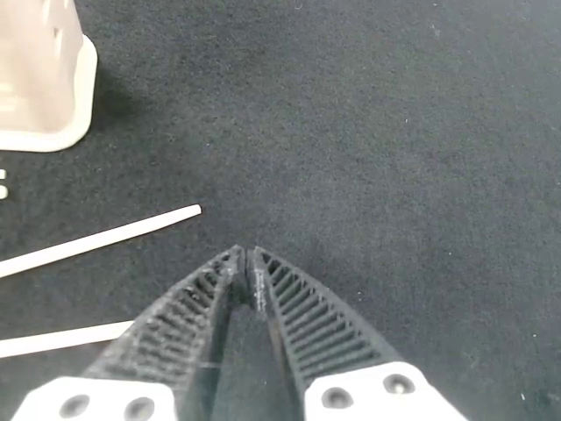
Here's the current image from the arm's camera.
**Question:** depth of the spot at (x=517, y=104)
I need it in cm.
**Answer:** About 26 cm.

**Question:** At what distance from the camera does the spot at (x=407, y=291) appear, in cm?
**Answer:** About 19 cm.

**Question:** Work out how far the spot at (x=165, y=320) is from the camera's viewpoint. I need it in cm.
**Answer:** About 10 cm.

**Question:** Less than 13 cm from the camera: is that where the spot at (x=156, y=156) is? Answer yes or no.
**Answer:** No.

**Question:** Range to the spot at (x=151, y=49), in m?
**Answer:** About 0.21 m.

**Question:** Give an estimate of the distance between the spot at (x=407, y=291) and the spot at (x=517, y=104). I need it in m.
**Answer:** About 0.16 m.

